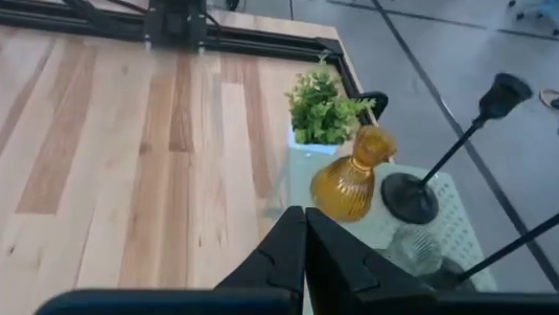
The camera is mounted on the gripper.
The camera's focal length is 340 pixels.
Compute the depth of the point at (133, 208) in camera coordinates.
45.2 centimeters.
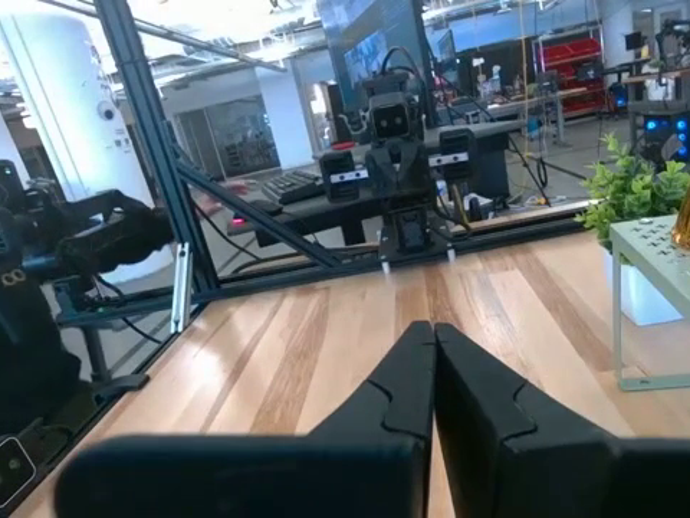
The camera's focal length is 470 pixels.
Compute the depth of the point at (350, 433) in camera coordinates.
5.8 centimeters.
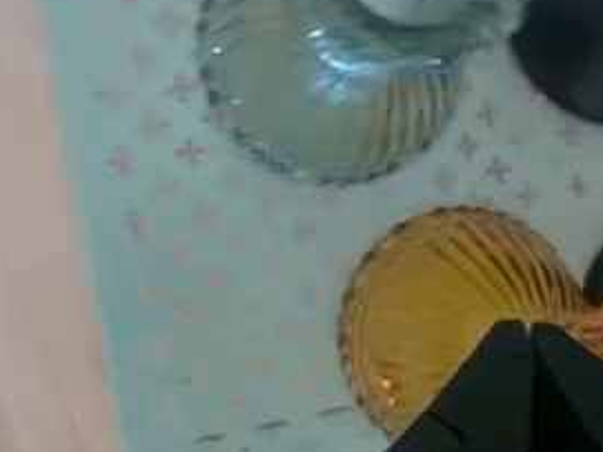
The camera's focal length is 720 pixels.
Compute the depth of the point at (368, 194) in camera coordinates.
18.3 centimeters.
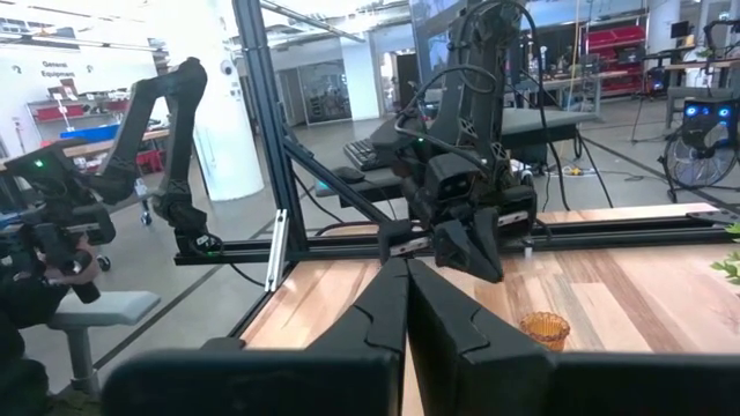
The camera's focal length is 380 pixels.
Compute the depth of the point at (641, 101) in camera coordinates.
444.0 centimeters.
